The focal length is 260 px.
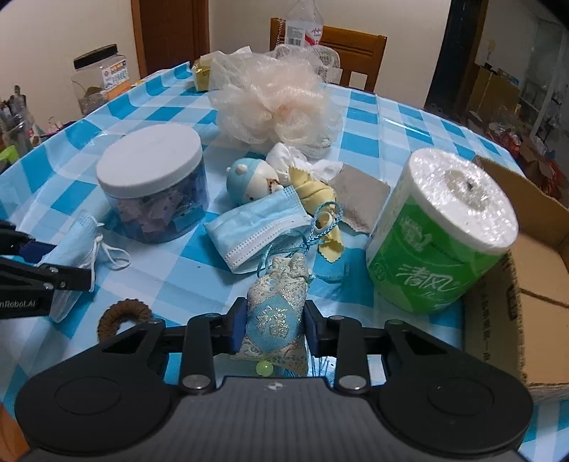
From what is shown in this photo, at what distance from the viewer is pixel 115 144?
0.21 m

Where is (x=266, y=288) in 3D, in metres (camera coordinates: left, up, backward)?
(0.005, -0.022, -0.131)

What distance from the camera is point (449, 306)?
7.76 inches

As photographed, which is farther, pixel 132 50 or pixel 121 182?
pixel 132 50

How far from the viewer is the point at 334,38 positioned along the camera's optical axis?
665 millimetres

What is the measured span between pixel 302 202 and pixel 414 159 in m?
0.11

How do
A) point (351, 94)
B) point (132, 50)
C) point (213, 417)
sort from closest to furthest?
point (213, 417), point (351, 94), point (132, 50)

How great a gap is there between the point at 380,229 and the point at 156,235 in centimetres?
18.9

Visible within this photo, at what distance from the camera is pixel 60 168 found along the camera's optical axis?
292 millimetres

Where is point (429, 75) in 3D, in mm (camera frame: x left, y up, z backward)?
(-1147, 1260, -1429)

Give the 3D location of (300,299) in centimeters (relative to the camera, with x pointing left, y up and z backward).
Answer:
(-1.2, -2.7, -12.9)

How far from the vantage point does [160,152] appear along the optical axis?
0.20 meters

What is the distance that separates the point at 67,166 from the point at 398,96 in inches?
83.65

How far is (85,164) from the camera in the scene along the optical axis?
30.3cm

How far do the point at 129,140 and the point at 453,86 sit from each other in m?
4.14

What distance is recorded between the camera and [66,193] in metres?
0.26

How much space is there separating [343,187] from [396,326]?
0.20 metres

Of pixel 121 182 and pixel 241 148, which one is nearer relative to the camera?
pixel 121 182

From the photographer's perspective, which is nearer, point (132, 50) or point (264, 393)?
point (264, 393)

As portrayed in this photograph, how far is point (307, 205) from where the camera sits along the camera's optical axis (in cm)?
23.8

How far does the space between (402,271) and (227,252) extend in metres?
0.13

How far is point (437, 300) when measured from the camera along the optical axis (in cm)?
17.0

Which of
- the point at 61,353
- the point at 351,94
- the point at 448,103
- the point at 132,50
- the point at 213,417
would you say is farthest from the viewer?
the point at 448,103
